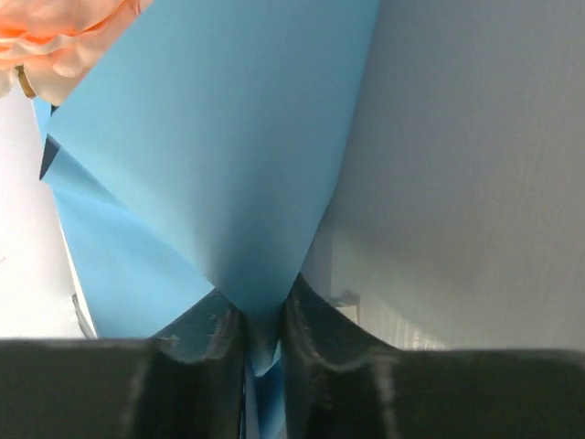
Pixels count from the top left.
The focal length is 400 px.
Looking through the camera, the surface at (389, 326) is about 5.3 inches away.
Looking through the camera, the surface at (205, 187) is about 4.3 inches away.
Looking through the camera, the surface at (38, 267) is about 30.8 inches away.
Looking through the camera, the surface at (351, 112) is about 4.7 inches away.
